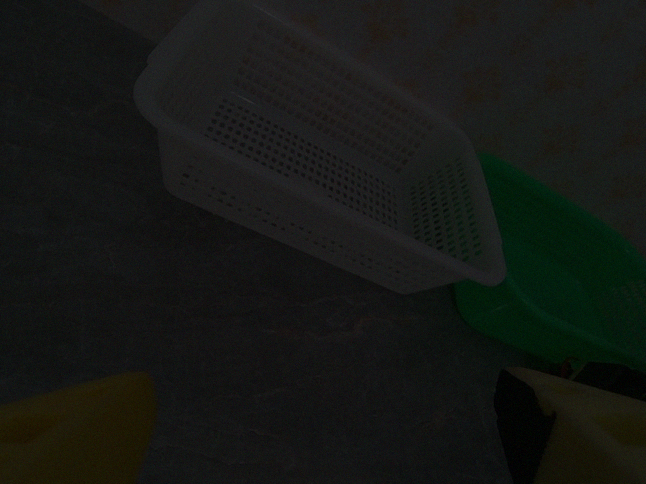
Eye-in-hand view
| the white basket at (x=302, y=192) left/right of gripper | left |
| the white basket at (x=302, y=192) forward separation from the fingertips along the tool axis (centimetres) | 20.7 |
